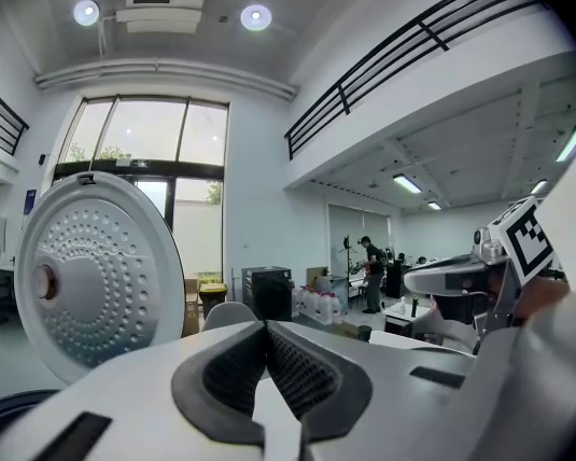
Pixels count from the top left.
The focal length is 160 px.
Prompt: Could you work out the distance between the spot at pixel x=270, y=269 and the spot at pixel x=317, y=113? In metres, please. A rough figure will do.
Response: 3.1 metres.

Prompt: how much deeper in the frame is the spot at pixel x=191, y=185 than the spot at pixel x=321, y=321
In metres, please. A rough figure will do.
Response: 0.5 metres.

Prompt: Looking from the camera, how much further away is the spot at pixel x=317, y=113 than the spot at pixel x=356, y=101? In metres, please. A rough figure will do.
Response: 0.7 metres.

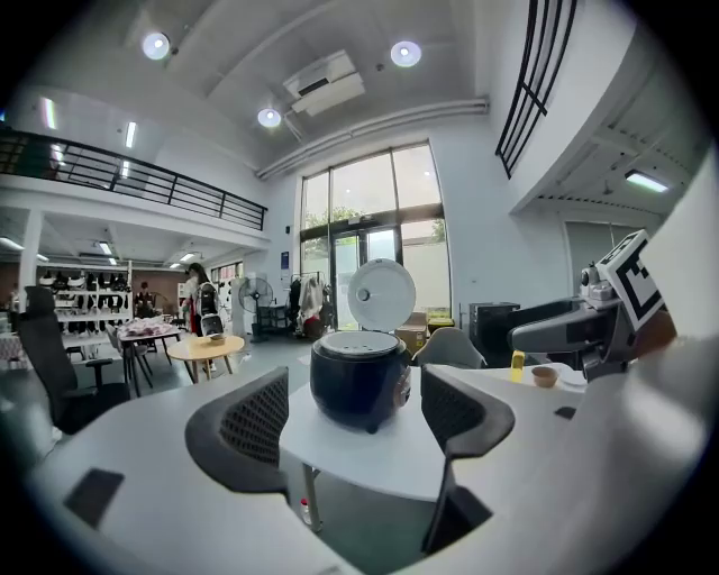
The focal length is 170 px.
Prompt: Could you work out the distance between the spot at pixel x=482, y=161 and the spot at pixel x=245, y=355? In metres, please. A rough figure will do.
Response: 6.5 metres.

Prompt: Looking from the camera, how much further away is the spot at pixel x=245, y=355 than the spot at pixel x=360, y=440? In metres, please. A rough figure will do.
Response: 2.6 metres.

